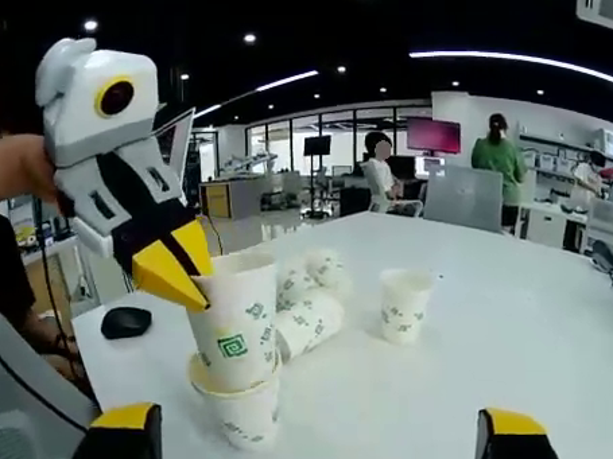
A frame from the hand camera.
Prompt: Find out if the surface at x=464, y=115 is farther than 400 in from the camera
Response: Nope

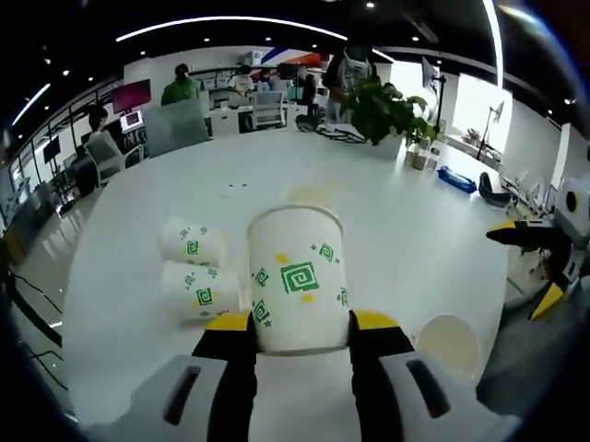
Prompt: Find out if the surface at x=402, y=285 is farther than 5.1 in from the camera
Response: Yep

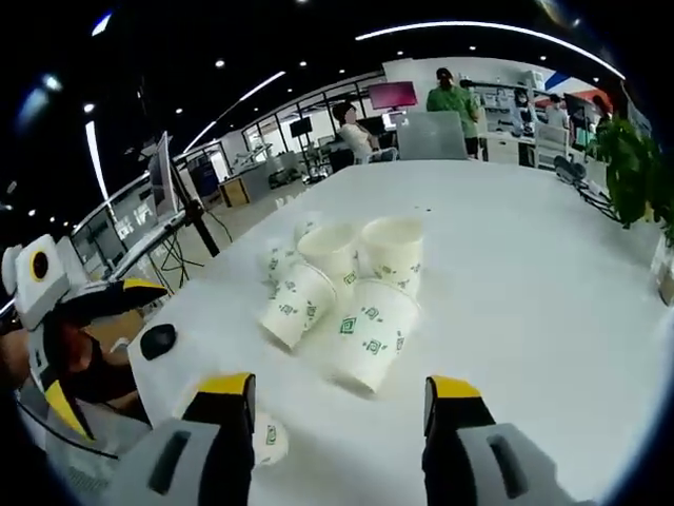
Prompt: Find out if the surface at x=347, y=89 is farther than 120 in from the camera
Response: Yep

